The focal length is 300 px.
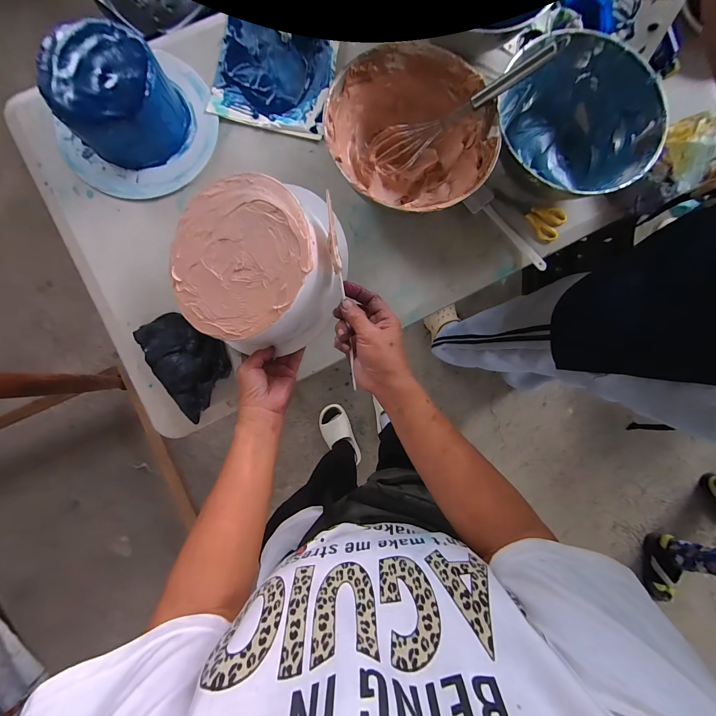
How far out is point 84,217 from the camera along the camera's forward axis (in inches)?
18.63

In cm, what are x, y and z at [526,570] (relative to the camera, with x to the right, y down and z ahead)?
(14.3, 18.1, 25.9)

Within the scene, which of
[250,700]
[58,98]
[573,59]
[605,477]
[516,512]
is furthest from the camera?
[605,477]

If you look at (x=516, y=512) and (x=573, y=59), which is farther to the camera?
(x=573, y=59)

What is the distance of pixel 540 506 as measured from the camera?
1153 mm

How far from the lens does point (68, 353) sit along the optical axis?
114.6 centimetres

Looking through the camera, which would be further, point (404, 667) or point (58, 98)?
point (58, 98)

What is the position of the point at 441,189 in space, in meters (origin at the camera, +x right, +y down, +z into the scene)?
(0.134, -0.269, 0.488)

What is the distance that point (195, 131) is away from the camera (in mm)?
491

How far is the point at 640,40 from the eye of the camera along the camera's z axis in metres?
0.53

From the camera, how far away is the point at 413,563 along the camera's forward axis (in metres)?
0.26

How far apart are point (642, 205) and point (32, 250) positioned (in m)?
2.10

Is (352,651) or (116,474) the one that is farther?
(116,474)

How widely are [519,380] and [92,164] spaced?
1.26m

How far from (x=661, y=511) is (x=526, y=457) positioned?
60.6 cm

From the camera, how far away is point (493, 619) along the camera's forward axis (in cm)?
20.4

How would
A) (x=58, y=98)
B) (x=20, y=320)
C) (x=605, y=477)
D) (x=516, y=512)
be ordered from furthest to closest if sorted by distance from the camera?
(x=20, y=320) → (x=605, y=477) → (x=58, y=98) → (x=516, y=512)

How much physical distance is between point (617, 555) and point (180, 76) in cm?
189.7

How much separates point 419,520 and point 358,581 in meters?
0.18

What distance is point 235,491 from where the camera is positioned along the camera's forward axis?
336 millimetres

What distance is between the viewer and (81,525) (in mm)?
1182

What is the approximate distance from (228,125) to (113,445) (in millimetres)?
1337

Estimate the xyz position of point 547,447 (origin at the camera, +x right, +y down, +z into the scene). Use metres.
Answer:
(0.752, 0.354, 1.208)
